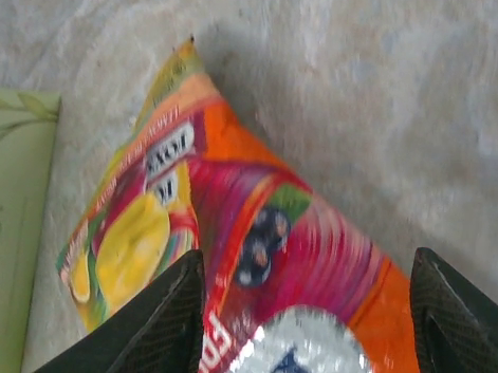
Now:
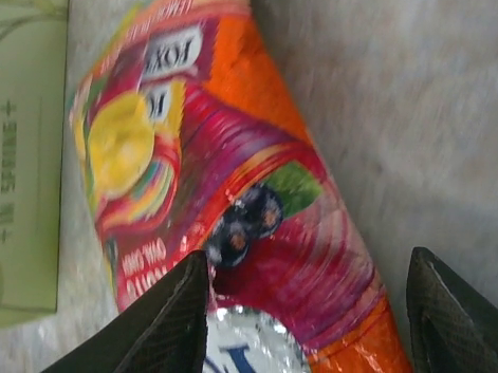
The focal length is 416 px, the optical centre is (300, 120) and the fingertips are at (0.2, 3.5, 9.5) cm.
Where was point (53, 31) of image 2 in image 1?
[43, 132]
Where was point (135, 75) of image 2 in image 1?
[140, 182]
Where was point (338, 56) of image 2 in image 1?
[328, 174]
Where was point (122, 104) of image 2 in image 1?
[130, 211]
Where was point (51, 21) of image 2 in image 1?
[42, 123]
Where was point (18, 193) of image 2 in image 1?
out of view
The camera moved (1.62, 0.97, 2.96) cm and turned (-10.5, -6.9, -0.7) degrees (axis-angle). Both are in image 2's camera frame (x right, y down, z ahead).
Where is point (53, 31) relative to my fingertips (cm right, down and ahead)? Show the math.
Match in image 1: (43, 132)
Lens distortion: small
Corrected for the turn = (43, 132) rotated by (10.5, 6.9, 0.7) degrees = (106, 54)
Disparity in x = 106 - 53 = 53 px
Pixels from centre = 106 - 300 = -194 px
Depth = (focal length * move right - pixels from centre * move ahead) / disparity = (416 * 1.62 - (-194) * 2.96) / 53 = (673.92 - (-574.24)) / 53 = 1248.16 / 53 = 23.6 cm
Right of the camera ~ -14.2 cm
Down from the camera ~ -5.1 cm
From the fingertips = (right, down, depth) - fingertips = (-14.2, -5.1, 23.6) - (0.2, 3.5, 9.5) = (-14.4, -8.6, 14.1) cm
If I closed now, would that point be between the fingertips? no
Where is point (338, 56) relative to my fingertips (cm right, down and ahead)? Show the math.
Match in image 1: (328, 174)
Lens distortion: small
Corrected for the turn = (328, 174) rotated by (10.5, 6.9, 0.7) degrees = (379, 98)
Disparity in y = 98 - 56 = 42 px
Pixels from centre = 98 - 120 = -22 px
Depth = (focal length * move down - pixels from centre * move ahead) / disparity = (416 * 0.97 - (-22) * 2.96) / 42 = (403.52 - (-65.12)) / 42 = 468.64 / 42 = 11.2 cm
Right of the camera = (x - centre x) * depth / focal length = (338 - 300) * 11.2 / 416 = 1.0 cm
Down from the camera = (y - centre y) * depth / focal length = (56 - 120) * 11.2 / 416 = -1.7 cm
From the fingertips = (right, down, depth) - fingertips = (1.0, -1.7, 11.2) - (0.2, 3.5, 9.5) = (0.8, -5.2, 1.7) cm
If I closed now, would that point be between the fingertips? no
